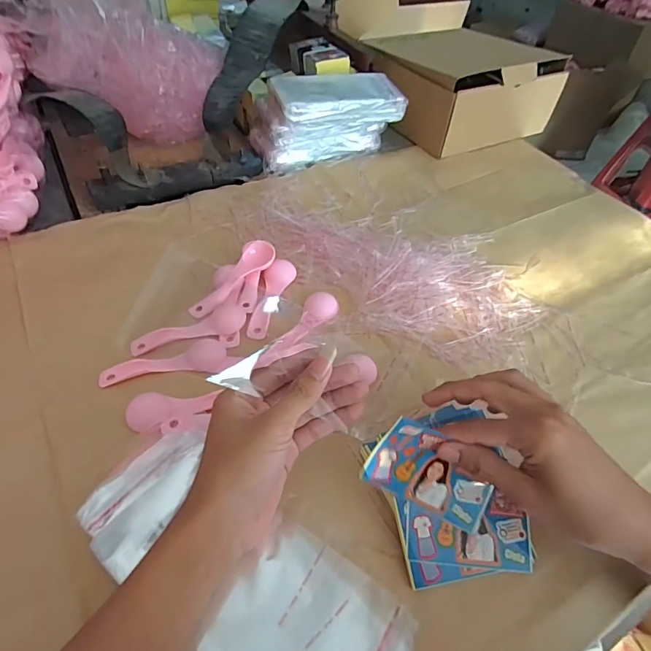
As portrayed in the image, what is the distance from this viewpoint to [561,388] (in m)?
0.41

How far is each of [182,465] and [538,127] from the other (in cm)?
80.5

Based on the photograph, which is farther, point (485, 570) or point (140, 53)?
point (140, 53)

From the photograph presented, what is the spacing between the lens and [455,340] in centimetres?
43.7

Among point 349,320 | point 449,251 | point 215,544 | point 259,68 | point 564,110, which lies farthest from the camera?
point 564,110

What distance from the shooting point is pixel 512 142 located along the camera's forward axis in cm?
74.5

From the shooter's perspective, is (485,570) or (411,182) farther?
(411,182)

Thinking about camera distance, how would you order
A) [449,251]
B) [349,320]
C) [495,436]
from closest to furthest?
[495,436], [349,320], [449,251]

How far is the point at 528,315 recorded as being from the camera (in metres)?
0.47

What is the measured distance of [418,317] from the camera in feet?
1.45

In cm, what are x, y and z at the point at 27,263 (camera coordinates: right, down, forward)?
(-33.8, -7.1, 48.9)

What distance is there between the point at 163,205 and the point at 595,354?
545 mm

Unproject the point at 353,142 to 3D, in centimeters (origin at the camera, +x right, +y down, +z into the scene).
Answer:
(4.5, -29.0, 68.4)

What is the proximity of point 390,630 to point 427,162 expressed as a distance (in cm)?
63.8

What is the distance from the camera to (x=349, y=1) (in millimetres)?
984

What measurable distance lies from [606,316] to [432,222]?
0.23 metres

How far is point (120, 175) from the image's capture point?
566 mm

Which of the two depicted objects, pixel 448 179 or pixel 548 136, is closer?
pixel 448 179

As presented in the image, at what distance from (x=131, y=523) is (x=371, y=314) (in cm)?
27.9

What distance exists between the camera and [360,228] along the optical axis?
0.53 m

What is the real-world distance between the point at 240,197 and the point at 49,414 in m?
0.35

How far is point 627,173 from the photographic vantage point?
6.901 feet

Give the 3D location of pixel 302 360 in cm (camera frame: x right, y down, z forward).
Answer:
(-1.6, 2.4, 29.7)
